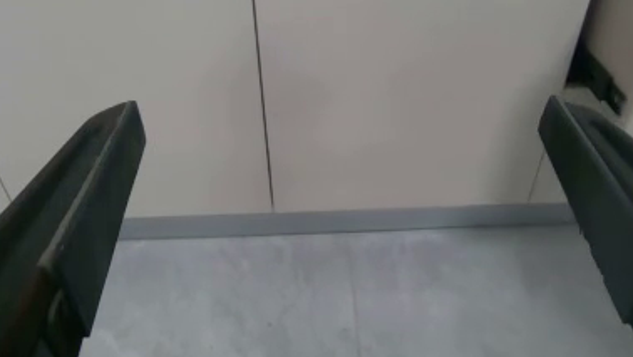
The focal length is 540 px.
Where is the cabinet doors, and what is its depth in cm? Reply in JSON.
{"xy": [273, 0], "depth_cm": 65.0}
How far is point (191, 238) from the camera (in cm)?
97.8
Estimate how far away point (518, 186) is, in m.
0.871
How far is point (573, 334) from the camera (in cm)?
82.2
